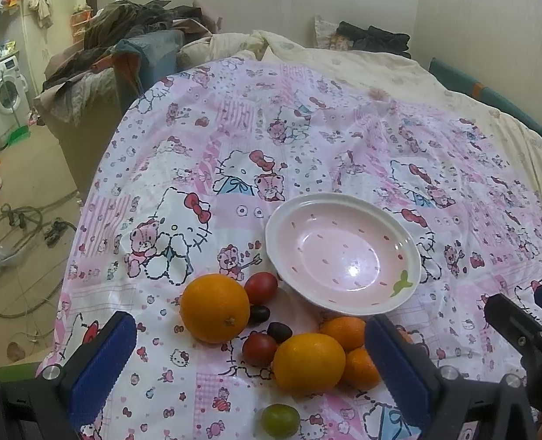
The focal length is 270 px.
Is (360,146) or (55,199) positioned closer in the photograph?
(360,146)

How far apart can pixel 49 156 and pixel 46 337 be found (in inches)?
52.26

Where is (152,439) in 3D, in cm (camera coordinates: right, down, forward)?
(-8.9, 17.1, 14.3)

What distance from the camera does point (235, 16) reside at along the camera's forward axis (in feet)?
4.014

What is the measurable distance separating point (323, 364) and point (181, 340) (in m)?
0.127

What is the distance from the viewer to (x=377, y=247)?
348 millimetres

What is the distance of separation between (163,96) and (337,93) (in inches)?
21.13

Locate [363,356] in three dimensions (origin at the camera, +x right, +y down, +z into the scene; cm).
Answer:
(8.4, 11.8, 20.6)

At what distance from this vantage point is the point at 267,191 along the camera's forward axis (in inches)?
15.52

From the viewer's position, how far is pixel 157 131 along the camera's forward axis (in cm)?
44.9

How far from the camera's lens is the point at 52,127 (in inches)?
25.30

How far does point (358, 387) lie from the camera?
19.9 cm

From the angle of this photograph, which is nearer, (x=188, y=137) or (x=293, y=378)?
(x=293, y=378)

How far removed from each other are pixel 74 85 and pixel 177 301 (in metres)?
0.733

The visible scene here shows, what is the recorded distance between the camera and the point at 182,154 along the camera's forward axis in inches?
16.31

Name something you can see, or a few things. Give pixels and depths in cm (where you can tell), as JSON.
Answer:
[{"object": "Hello Kitty sheet", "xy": [292, 141], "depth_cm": 50.0}, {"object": "sofa", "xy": [125, 45], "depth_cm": 37.1}, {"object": "cluttered floor", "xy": [12, 237]}, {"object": "empty pink plate", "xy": [344, 250], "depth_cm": 34.1}, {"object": "green fruit", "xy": [281, 421], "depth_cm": 16.5}]

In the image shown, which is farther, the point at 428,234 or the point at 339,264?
the point at 428,234

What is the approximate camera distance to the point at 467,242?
14.36 inches
